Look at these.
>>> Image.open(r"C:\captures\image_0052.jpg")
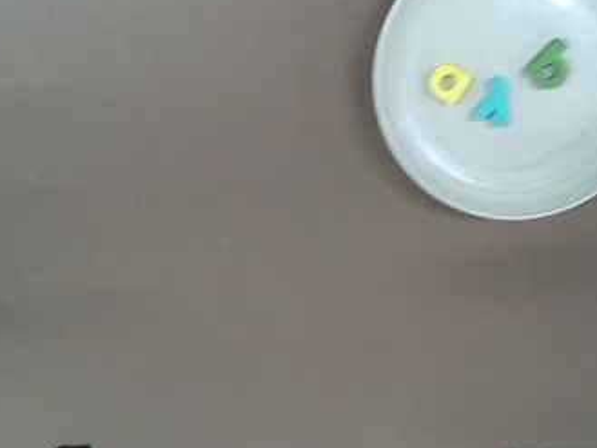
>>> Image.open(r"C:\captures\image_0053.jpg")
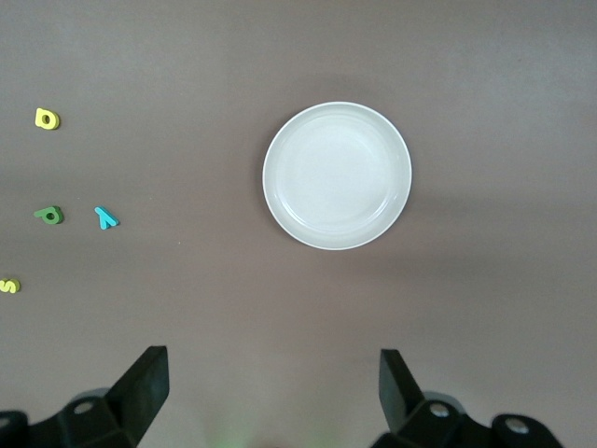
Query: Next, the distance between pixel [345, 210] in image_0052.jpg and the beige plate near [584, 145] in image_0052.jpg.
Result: 17.9 centimeters
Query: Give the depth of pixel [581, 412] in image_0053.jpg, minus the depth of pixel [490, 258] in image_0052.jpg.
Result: 8.9 centimeters
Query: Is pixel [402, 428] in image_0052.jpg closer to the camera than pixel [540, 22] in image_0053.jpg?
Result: no
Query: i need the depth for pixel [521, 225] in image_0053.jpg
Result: 52.1 centimeters
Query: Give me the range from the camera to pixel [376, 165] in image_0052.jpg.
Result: 51.2 centimeters
